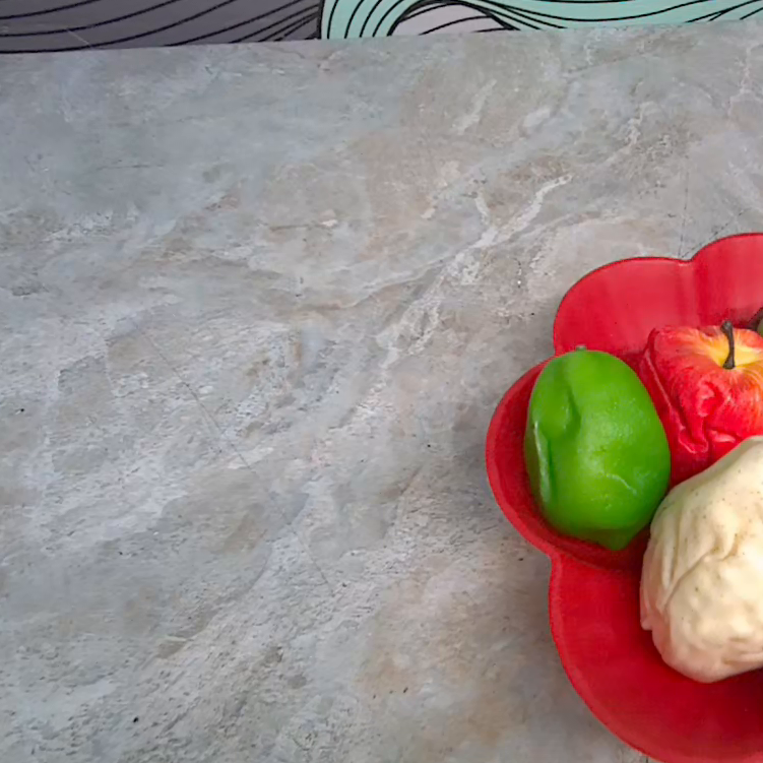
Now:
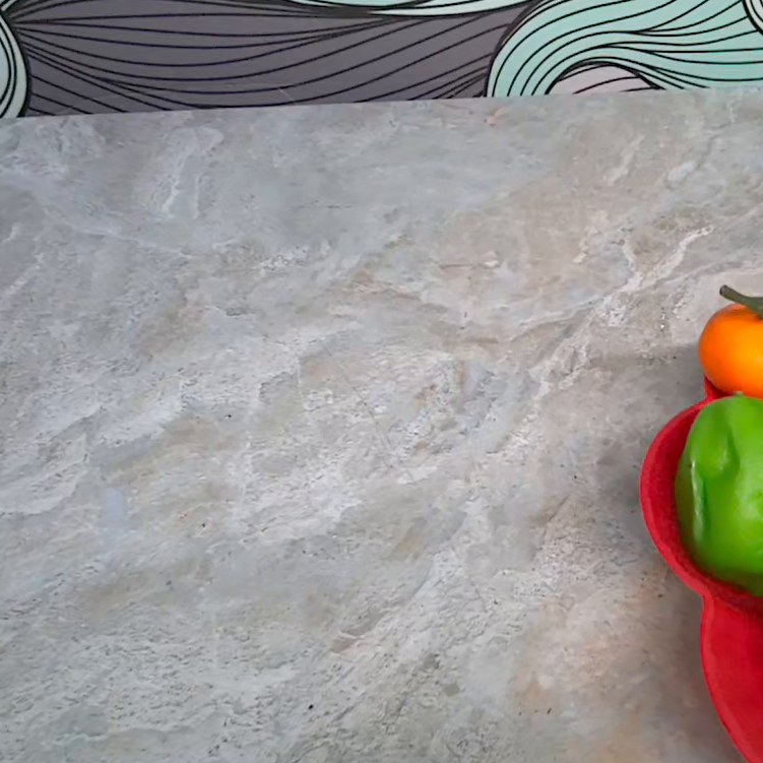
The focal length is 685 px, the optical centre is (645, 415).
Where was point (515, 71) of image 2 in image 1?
[351, 10]
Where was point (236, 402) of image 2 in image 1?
[30, 394]
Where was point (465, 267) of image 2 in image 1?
[300, 228]
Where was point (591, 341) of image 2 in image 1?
[443, 302]
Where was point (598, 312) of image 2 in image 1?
[450, 270]
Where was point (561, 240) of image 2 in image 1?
[408, 195]
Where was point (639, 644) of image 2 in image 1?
[499, 611]
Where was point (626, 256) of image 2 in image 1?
[479, 209]
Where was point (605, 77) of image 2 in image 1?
[452, 17]
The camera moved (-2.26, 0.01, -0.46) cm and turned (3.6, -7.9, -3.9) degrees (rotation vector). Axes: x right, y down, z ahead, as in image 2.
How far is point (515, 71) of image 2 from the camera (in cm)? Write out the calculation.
In image 1: (351, 10)
Lens distortion: small, but non-square pixels can throw off triangulation
Depth ~ 58.4 cm
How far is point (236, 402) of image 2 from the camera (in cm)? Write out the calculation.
In image 1: (30, 394)
Lens distortion: small
With the camera's turn undone = (30, 394) rotated by (-3.6, 7.9, 3.9) degrees = (184, 403)
Shift in x = 184 - 236 = -52 px
Pixels from centre = 184 - 645 = -461 px
Depth = (focal length * move right - pixels from centre * move ahead) / shift = (685 * (-2.26) - (-461) * (-0.46)) / (-52) = (-1548.1 - 212.06) / (-52) = -1760.16 / (-52) = 33.8 cm
